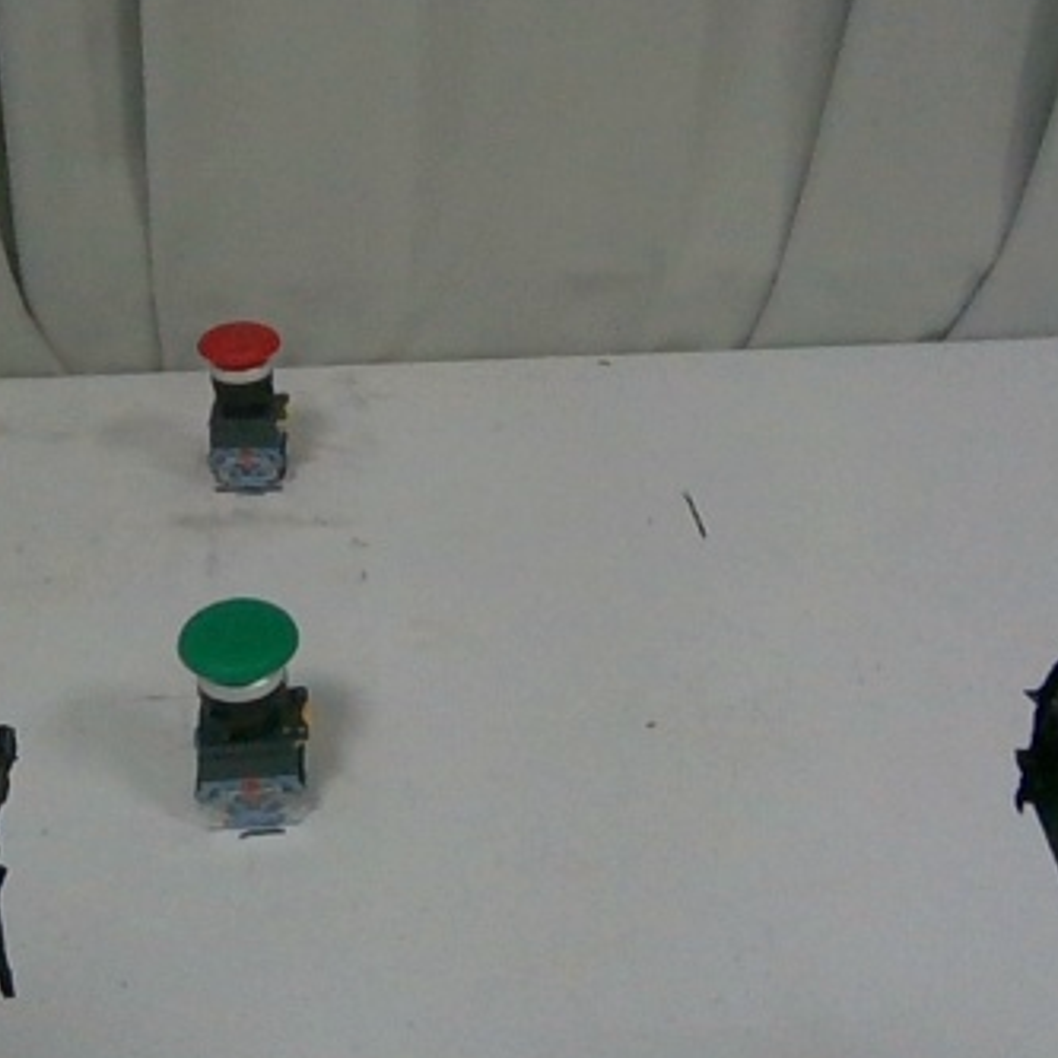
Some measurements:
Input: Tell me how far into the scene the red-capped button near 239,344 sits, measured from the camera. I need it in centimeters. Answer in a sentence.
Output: The camera sees the red-capped button near 239,344 at a depth of 57.9 cm.
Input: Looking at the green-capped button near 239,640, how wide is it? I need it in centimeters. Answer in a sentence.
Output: To grasp the green-capped button near 239,640, the gripper must open about 3.7 cm.
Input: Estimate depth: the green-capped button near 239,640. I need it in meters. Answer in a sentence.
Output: From the lens, the green-capped button near 239,640 is about 0.396 m away.
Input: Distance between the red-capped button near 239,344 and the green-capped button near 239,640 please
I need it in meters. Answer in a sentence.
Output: The green-capped button near 239,640 lies at a distance from the red-capped button near 239,344 of about 0.213 m.
